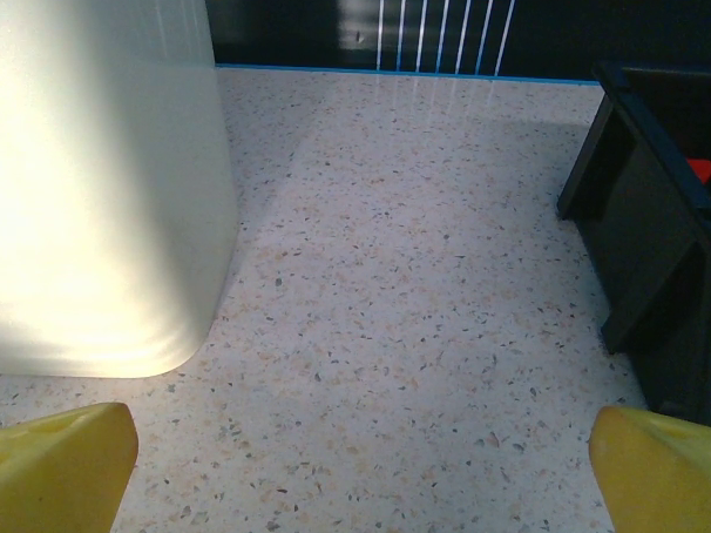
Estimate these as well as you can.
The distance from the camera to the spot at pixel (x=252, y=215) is 26 centimetres.
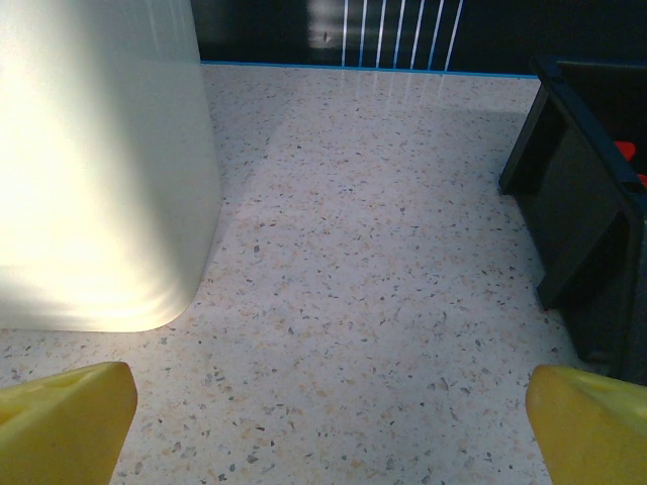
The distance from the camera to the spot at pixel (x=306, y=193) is 26 centimetres.
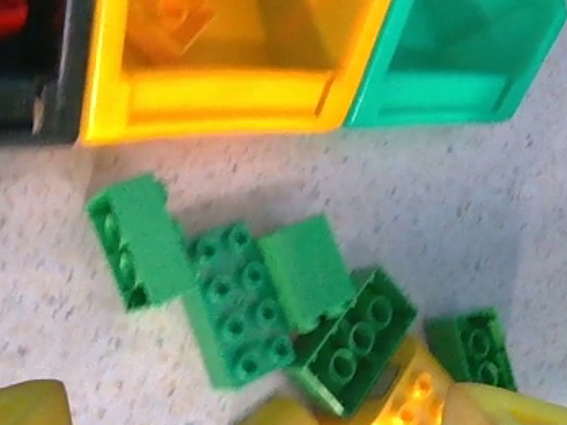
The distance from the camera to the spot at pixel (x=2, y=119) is 21 centimetres.
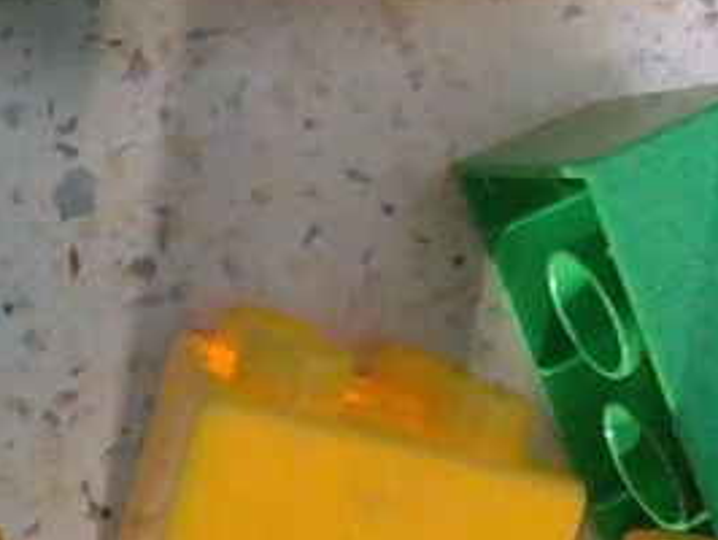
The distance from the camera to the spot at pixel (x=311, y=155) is 11 centimetres.
